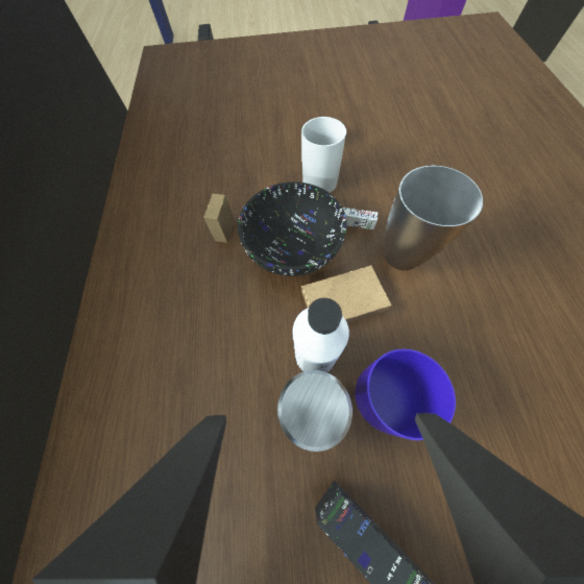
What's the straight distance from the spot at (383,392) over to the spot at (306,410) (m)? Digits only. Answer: 0.151
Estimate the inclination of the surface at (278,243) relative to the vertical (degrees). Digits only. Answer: 90
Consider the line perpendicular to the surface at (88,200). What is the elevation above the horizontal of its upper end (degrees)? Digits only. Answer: 0
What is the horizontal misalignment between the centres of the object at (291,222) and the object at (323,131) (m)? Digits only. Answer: 0.159
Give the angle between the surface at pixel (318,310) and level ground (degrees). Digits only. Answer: 0
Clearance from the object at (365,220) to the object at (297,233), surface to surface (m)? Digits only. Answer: 0.018
